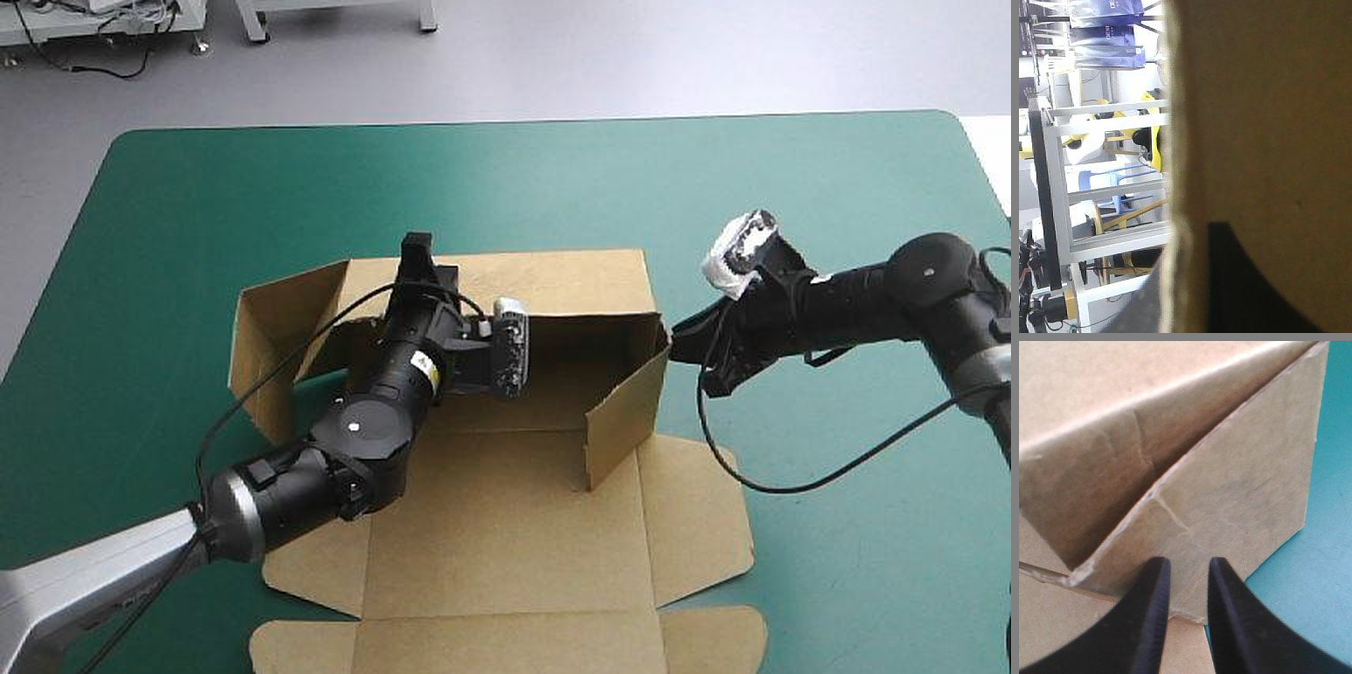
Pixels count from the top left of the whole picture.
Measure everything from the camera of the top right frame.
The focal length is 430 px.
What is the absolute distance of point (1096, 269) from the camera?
3.585 m

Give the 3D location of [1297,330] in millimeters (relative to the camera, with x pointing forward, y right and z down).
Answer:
(69, 18, 26)

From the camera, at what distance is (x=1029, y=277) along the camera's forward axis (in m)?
2.189

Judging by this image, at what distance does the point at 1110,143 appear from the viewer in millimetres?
5175

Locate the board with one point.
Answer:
(1324, 101)

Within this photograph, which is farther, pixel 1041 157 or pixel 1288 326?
pixel 1041 157

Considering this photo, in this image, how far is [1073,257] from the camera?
1.981 meters

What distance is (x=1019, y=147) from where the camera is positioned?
3.086 m

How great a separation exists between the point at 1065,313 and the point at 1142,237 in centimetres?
47.3

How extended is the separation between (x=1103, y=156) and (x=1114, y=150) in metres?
0.189

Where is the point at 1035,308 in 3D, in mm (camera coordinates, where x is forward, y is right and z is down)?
(2008, -664, 629)

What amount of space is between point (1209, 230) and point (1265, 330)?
1.68 inches

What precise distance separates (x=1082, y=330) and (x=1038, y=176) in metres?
0.767

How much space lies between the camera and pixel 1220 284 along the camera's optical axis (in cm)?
8.7

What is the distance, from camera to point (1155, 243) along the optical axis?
215.9cm

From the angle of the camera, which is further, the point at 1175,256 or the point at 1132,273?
the point at 1132,273

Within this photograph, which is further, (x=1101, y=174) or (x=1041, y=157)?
(x=1101, y=174)

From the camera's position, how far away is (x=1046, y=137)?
1.768 metres
